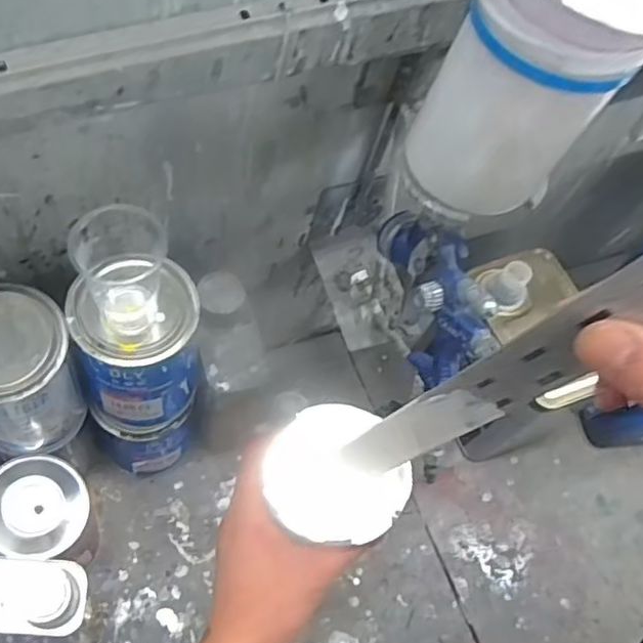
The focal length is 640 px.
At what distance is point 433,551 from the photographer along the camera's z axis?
741mm

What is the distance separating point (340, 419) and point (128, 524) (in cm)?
37.3

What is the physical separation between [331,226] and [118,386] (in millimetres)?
265

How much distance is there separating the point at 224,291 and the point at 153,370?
12.1 cm

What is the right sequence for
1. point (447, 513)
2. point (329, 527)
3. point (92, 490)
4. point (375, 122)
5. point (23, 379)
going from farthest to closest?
1. point (447, 513)
2. point (92, 490)
3. point (375, 122)
4. point (23, 379)
5. point (329, 527)

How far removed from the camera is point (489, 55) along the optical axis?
1.257ft

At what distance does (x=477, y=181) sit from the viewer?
42.8 centimetres

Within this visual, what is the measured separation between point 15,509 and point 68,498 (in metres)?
0.05

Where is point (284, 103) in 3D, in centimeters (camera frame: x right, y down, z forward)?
(-3.4, -15.0, 50.6)

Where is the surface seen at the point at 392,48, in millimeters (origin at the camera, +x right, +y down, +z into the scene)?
(37, -166, 469)

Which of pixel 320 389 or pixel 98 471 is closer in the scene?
pixel 98 471

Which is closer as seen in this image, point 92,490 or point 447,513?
point 92,490

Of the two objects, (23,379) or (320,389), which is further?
(320,389)

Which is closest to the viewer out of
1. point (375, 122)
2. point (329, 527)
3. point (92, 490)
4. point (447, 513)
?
point (329, 527)

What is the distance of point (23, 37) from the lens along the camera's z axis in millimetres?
377

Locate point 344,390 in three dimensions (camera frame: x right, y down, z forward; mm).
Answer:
(23, 92, 824)

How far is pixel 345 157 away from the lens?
58.9cm

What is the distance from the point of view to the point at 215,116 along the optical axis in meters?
0.49

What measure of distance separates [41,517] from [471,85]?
45.6 centimetres

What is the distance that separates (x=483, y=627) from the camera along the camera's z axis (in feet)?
2.34

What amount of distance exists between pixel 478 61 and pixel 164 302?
0.889 ft

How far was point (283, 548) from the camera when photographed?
0.38 metres

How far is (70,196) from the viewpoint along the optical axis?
48.2 centimetres
